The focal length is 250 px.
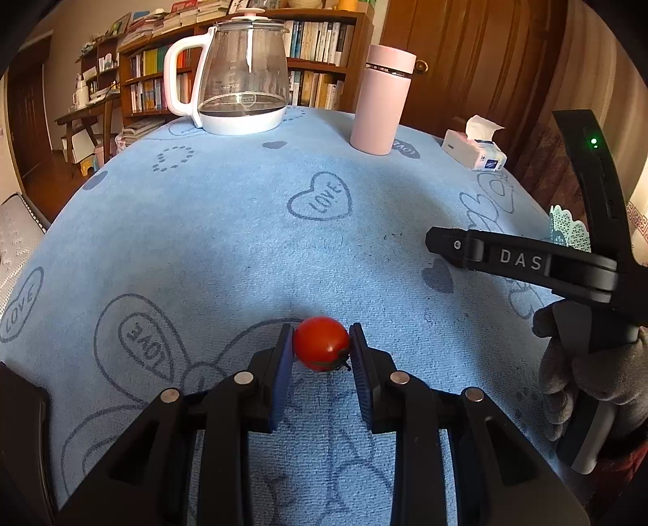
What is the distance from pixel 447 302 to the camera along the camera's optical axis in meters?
0.17

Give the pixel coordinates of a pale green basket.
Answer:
(567, 226)

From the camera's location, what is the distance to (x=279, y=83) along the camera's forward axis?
0.30m

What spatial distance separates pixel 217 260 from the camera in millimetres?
160

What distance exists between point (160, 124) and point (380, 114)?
175.8 cm

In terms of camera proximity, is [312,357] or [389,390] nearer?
[389,390]

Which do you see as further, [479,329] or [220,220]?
[220,220]

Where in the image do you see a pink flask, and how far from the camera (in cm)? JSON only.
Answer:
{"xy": [382, 97], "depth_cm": 26.1}

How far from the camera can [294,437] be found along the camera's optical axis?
97mm

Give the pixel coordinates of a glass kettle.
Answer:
(239, 77)

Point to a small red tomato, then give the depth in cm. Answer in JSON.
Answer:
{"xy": [320, 342], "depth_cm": 10.7}

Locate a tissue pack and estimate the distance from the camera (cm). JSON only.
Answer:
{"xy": [474, 149], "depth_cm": 35.5}

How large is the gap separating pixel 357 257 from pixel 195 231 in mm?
126

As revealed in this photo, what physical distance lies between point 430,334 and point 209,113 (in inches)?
15.05

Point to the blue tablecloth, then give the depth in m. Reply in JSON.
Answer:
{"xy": [243, 226], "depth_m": 0.185}

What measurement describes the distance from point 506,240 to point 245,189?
20.9 cm

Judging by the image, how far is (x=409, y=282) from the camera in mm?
176

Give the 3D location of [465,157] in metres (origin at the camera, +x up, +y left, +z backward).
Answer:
(0.205, -0.269, -0.378)

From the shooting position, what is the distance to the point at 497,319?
0.536 feet

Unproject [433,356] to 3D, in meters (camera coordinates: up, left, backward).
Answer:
(-0.056, -0.070, -0.137)

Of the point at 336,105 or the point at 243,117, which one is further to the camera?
the point at 336,105

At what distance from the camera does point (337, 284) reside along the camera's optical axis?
0.16 meters

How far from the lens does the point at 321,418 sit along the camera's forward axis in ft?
0.35
